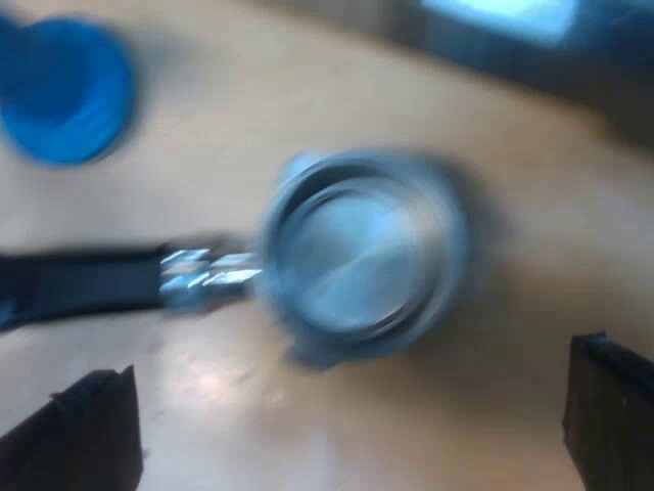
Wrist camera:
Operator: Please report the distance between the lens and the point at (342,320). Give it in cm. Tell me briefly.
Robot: Measured from the camera, the point at (342,320) is 19.7 centimeters away.
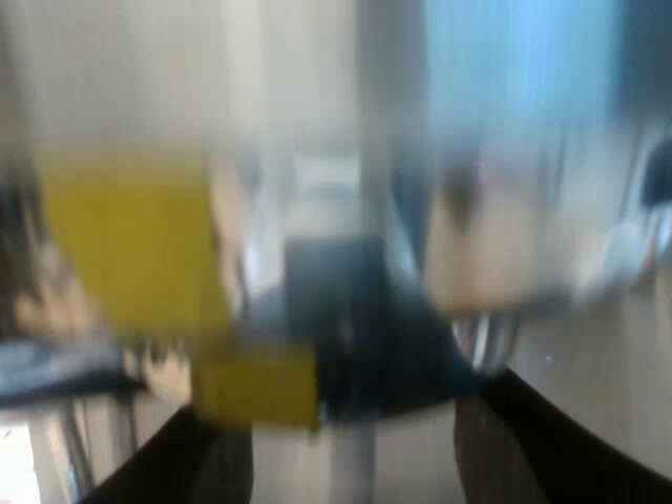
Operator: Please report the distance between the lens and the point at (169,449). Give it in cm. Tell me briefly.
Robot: Measured from the camera, the point at (169,449) is 8.7 centimeters away.
